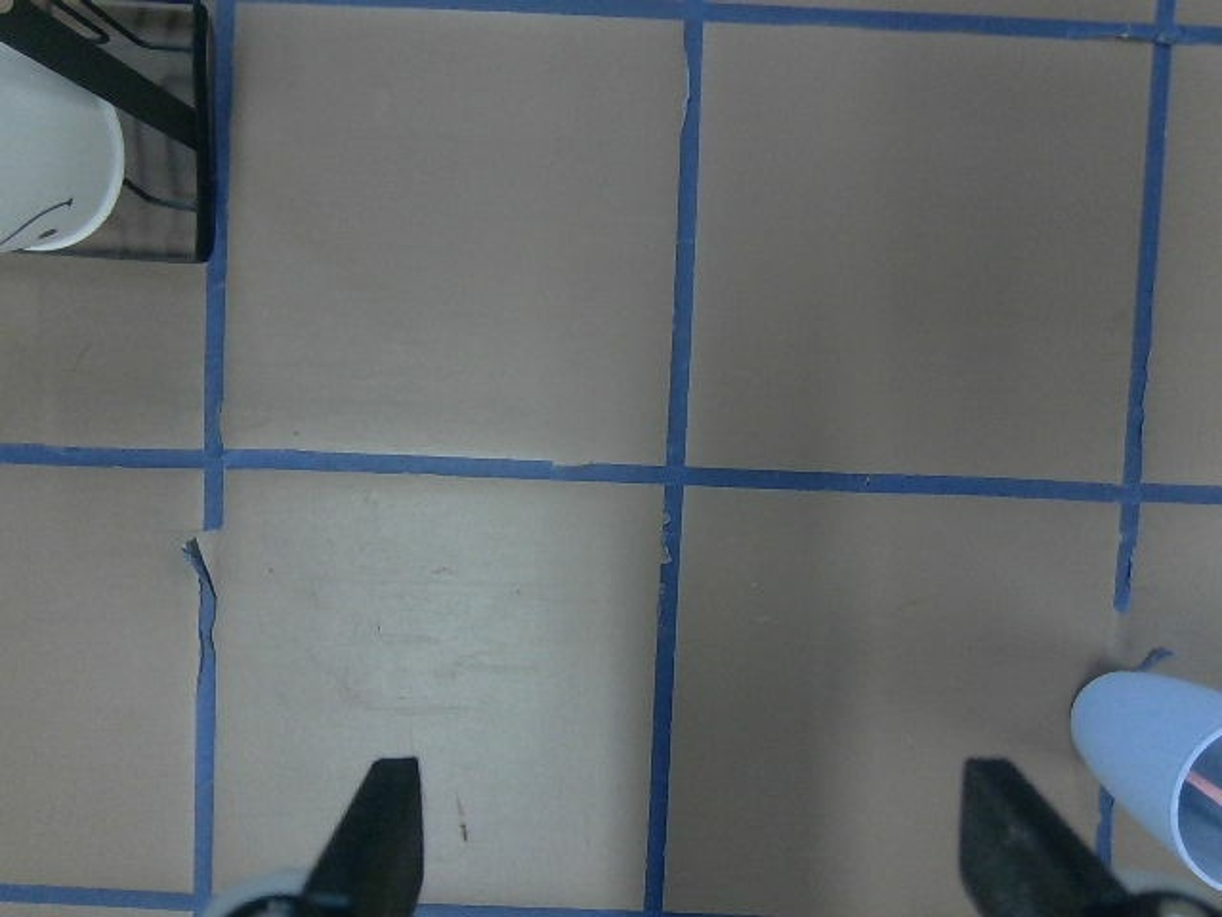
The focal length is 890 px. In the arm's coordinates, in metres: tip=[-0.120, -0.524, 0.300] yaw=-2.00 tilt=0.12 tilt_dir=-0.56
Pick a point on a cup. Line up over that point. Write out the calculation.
Cup: at (62, 151)
Spot straight below the gripper: (636, 573)
Gap right in the picture ≈ -0.226 m
Gap up in the picture ≈ 0.184 m
Picture right, in the arm's axes = (cos(yaw), sin(yaw)) = (cos(-2.00), sin(-2.00)) = (-0.416, -0.909)
Picture up, in the arm's axes = (-sin(yaw), cos(yaw)) = (0.909, -0.416)
Move = gap right * picture right + gap up * picture up = -0.226 * (-0.416, -0.909) + 0.184 * (0.909, -0.416) = (0.261, 0.129) m
New position = tip + move = (-0.120, -0.524) + (0.261, 0.129) = (0.141, -0.395) m
Distance to move = sqrt(0.261^2 + 0.129^2) = 0.291 m
Lined up before the move (within 0.02 m)? 0.291 >= 0.02, so no
